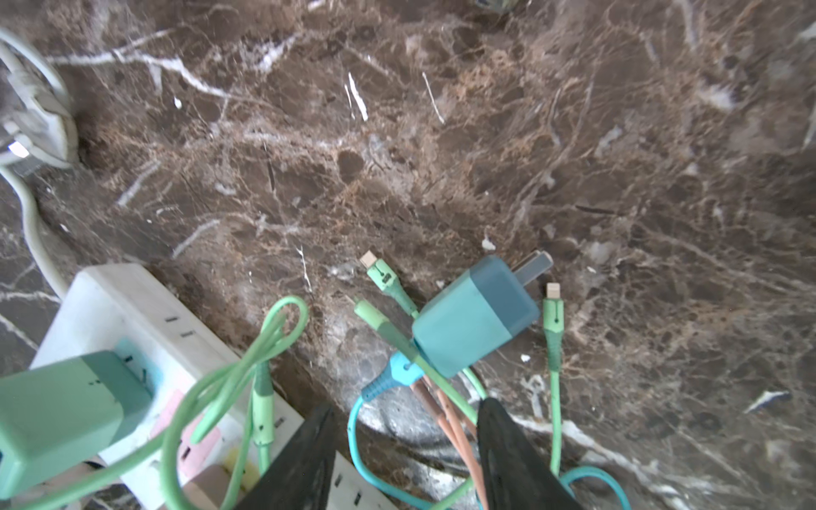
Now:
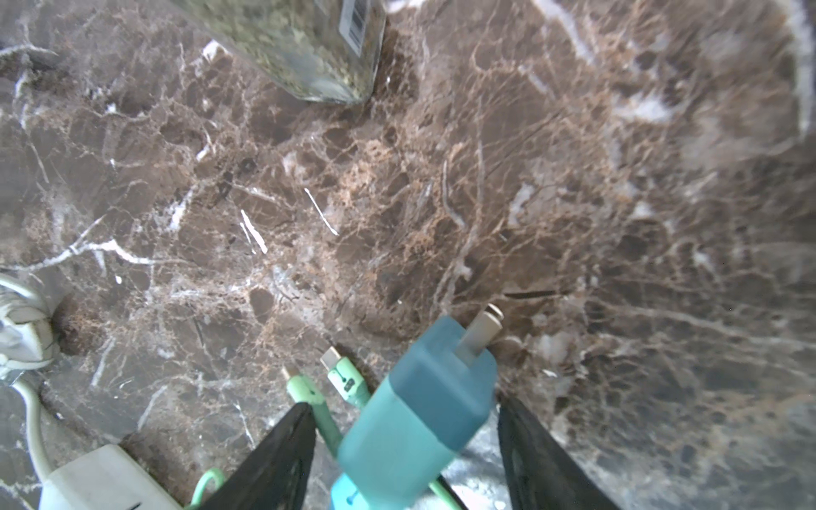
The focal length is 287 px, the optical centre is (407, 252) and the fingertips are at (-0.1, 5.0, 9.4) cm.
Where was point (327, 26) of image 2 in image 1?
out of view
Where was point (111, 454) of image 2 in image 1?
[142, 271]
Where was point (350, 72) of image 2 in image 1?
out of view
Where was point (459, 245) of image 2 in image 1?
[550, 159]
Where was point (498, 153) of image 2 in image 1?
[604, 96]
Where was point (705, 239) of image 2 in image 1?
[724, 200]
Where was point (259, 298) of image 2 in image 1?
[348, 160]
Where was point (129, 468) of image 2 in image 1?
[161, 288]
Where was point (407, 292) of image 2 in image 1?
[495, 187]
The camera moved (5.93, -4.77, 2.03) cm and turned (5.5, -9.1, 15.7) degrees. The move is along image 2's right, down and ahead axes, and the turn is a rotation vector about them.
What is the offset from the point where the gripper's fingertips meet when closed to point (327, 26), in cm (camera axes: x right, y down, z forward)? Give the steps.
Match in image 1: out of view, so can't triangulate
Estimated depth ≈ 9.1 cm
Right of the camera ≈ -2.5 cm
Down from the camera ≈ -6.7 cm
From the fingertips = (right, down, depth) − fingertips = (-2.5, -6.7, 9.1) − (-0.1, 5.0, 9.4) = (-2.4, -11.7, -0.3) cm
If I closed now, would that point be between the fingertips? no
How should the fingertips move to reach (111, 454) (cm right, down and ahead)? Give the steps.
Match in image 1: (142, 271)
Lens distortion: small
Corrected for the turn = (142, 271) rotated by (-5.5, 9.1, -15.7) degrees = (228, 353)
Disparity in x = 228 − 111 = 117 px
Pixels from centre = 228 − 407 = -179 px
Depth = (focal length × move right − pixels from centre × move ahead) / disparity = (287 × 5.93 − (-179) × 2.03) / 117 = (1701.91 − (-363.37)) / 117 = 2065.28 / 117 = 17.7 cm
Right of the camera ≈ -18.4 cm
Down from the camera ≈ 11.8 cm
From the fingertips = (right, down, depth) − fingertips = (-18.4, 11.8, 17.7) − (-0.1, 5.0, 9.4) = (-18.3, 6.8, 8.3) cm
If I closed now, would that point be between the fingertips? no
